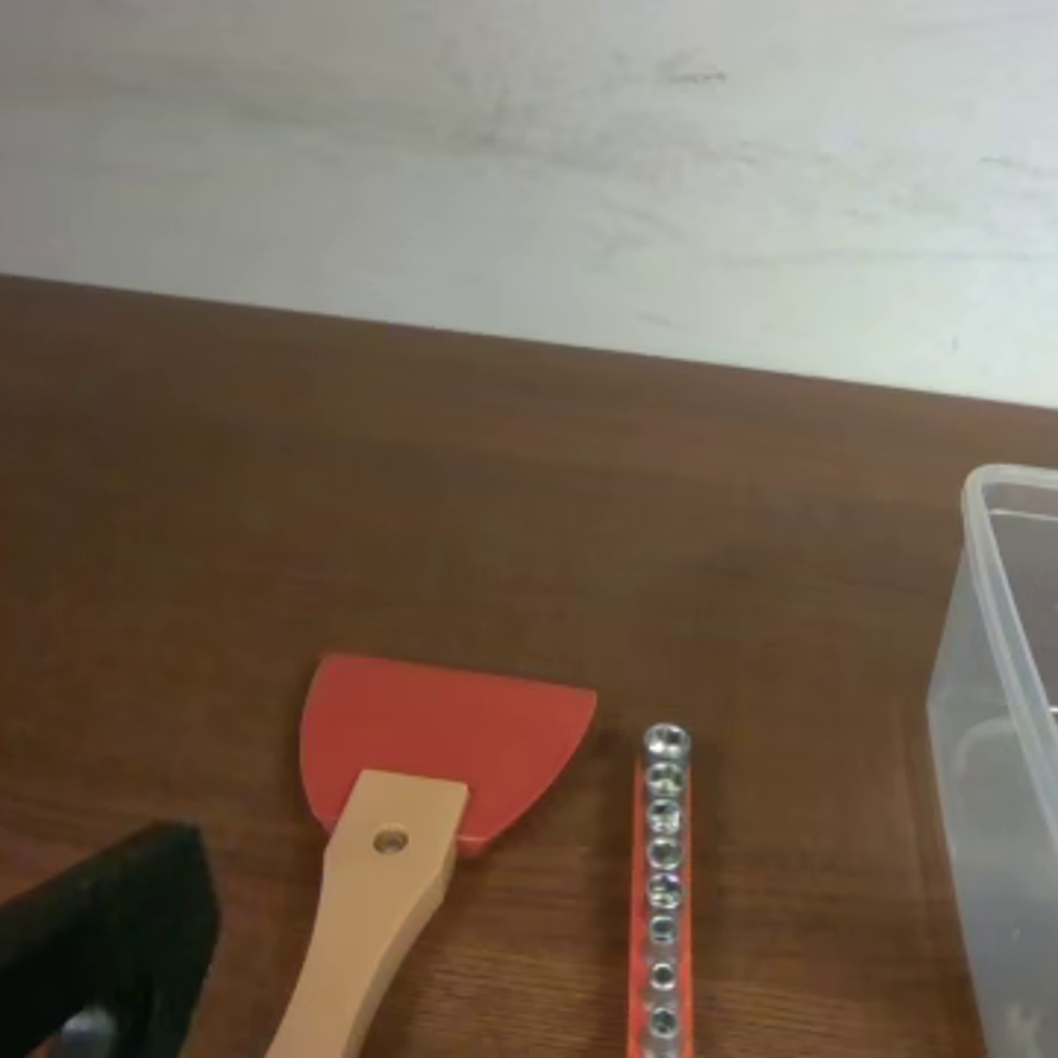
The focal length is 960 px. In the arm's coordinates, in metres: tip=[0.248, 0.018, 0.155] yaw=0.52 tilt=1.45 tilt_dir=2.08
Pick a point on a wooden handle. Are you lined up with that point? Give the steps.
Wooden handle: at (392, 839)
Where the gripper would land if it went straight down: below the picture
Gap right in the picture ≈ -0.064 m
Gap up in the picture ≈ 0.121 m
Picture right, in the arm's axes = (cos(yaw), sin(yaw)) = (cos(0.52), sin(0.52)) = (0.868, 0.497)
Picture up, in the arm's axes = (-sin(yaw), cos(yaw)) = (-0.497, 0.868)
Move = gap right * picture right + gap up * picture up = -0.064 * (0.868, 0.497) + 0.121 * (-0.497, 0.868) = (-0.116, 0.073) m
New position = tip + move = (0.248, 0.018) + (-0.116, 0.073) = (0.132, 0.091) m
Distance to move = sqrt((-0.116)^2 + 0.073^2) = 0.137 m
Lined up (within 0.02 m)? 0.137 >= 0.02, so no
